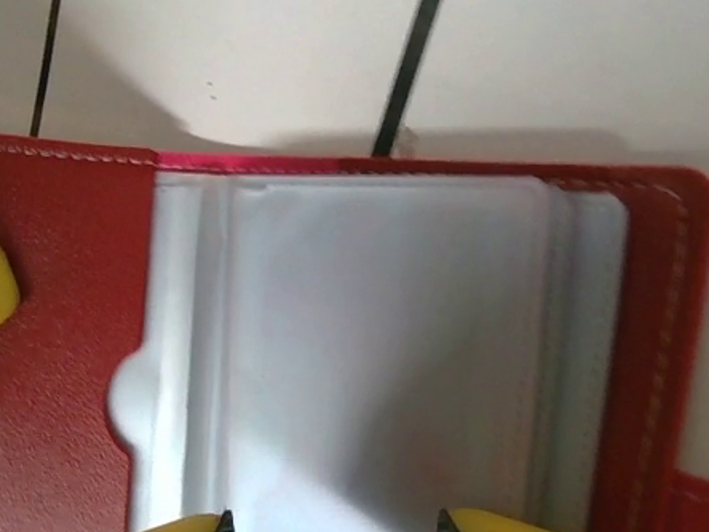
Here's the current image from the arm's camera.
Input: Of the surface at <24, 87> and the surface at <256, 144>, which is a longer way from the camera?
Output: surface at <24, 87>
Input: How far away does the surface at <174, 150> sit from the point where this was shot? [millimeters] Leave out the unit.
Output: 135
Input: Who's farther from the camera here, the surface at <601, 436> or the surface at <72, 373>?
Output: surface at <72, 373>
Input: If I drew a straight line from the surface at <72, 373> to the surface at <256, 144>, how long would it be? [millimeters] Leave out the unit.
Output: 60
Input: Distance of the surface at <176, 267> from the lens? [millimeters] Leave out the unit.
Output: 123
